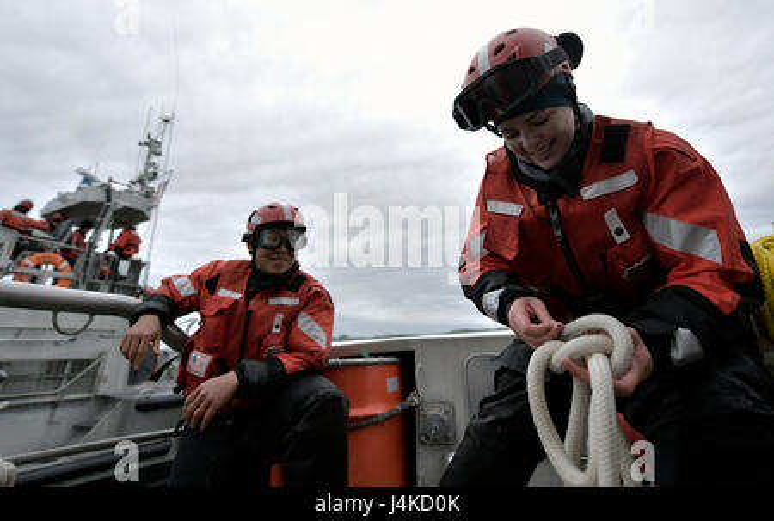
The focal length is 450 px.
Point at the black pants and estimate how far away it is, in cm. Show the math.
Pixel: (270, 441)
Opposite edges: (172, 466), (346, 420)
Apparent size = sqrt((346 - 172)^2 + (466 - 420)^2) = 180 px
True size ≈ 58.8 cm
Distance = focal length * true size / apparent size = 450 * 58.8 / 180 = 147.0 cm
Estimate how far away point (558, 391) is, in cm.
113.7
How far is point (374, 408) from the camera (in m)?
1.881
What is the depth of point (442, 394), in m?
2.074
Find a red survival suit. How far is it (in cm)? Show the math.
Pixel: (246, 324)
Opposite edges: (136, 312), (331, 332)
Apparent size = sqrt((331 - 136)^2 + (332 - 312)^2) = 196 px
True size ≈ 72.9 cm
Distance = focal length * true size / apparent size = 450 * 72.9 / 196 = 167.4 cm
